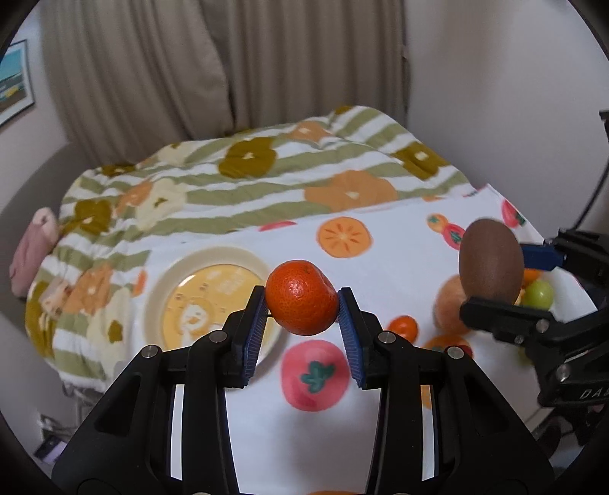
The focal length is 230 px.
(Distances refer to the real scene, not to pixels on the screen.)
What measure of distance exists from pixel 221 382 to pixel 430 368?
7.2 cm

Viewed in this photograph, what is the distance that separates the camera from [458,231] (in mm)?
339

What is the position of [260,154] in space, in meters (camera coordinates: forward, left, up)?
(0.879, 0.163, 0.310)

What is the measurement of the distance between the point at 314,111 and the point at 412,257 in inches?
46.51

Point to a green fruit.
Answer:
(538, 293)

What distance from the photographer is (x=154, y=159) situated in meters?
1.10

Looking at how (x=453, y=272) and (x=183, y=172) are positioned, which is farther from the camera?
(x=183, y=172)

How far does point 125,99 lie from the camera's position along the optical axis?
2.828ft

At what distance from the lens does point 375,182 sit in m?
0.72

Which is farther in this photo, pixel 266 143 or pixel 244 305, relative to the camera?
pixel 266 143

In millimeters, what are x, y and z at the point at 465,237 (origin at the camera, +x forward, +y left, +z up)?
(118, -99, -2)

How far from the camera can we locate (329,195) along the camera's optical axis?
0.71 meters

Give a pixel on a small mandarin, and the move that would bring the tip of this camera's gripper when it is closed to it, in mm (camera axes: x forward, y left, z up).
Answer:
(403, 327), offset (88, -108, -65)

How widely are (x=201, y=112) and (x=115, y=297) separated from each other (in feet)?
3.08

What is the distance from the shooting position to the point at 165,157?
107.0 centimetres

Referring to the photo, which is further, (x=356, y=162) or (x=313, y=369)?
(x=356, y=162)

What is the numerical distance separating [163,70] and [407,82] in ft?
4.47

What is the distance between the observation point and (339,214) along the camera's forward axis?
1.311ft

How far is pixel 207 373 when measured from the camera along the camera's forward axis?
0.197 ft

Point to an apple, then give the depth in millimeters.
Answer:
[449,308], 205 millimeters
